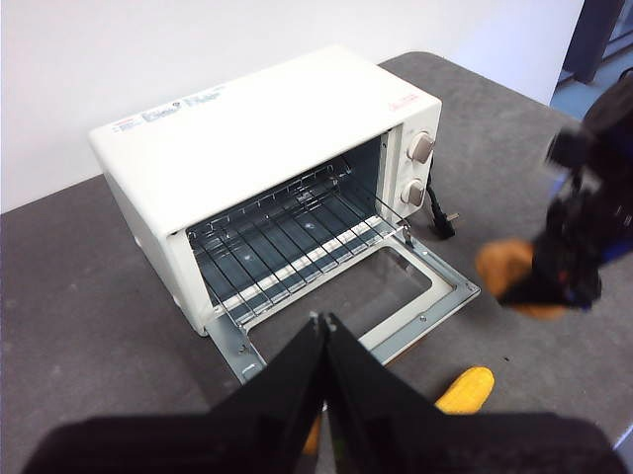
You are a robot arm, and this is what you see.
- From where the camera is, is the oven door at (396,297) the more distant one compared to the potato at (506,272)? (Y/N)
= Y.
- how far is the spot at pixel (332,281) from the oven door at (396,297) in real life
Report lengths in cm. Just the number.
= 8.9
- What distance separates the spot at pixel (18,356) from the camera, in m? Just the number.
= 0.550
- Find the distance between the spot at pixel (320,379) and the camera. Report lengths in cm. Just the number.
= 11.0
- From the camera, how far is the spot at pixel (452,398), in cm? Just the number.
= 46.4
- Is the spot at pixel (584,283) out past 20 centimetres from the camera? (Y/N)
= Y.
